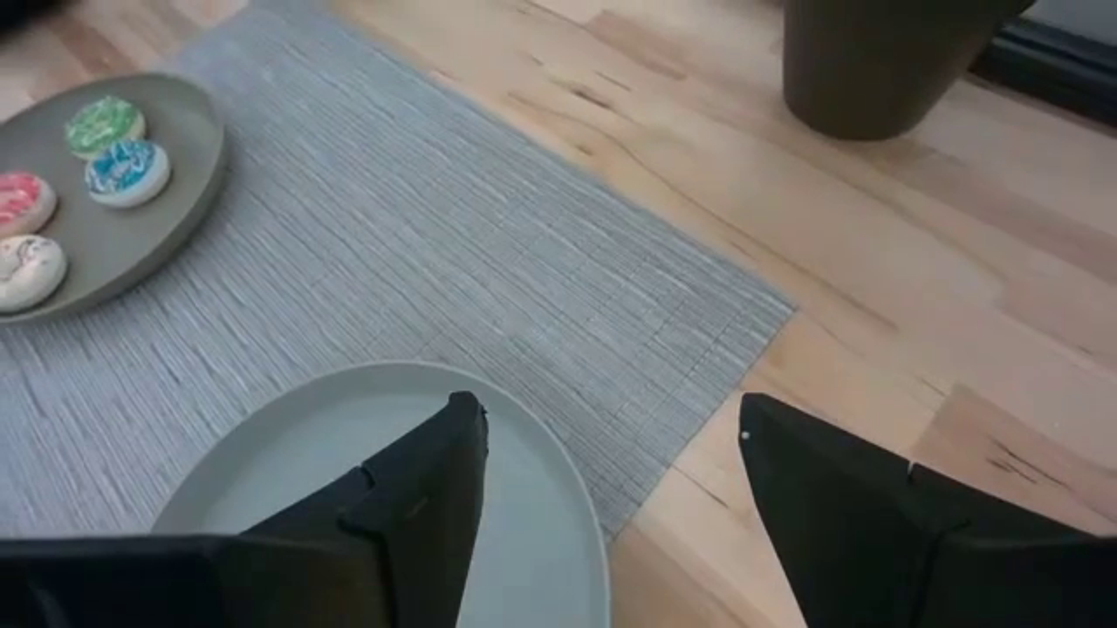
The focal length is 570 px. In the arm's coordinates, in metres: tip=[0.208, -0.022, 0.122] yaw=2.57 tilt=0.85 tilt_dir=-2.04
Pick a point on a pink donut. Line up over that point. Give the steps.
Pink donut: at (28, 201)
Spot straight below the gripper: (626, 520)
Gap right in the image ≈ -0.364 m
Gap up in the image ≈ 0.193 m
Image right, in the arm's axes = (cos(yaw), sin(yaw)) = (cos(2.57), sin(2.57)) = (-0.841, 0.541)
Image up, in the arm's axes = (-sin(yaw), cos(yaw)) = (-0.541, -0.841)
Move = gap right · image right + gap up · image up = -0.364 · (-0.841, 0.541) + 0.193 · (-0.541, -0.841) = (0.202, -0.359) m
Goal = tip + move = (0.208, -0.022) + (0.202, -0.359) = (0.410, -0.381) m
Length of the move = √(0.202² + (-0.359)²) = 0.412 m
Lined up before the move (within 0.02 m)? 0.412 ≥ 0.02, so no
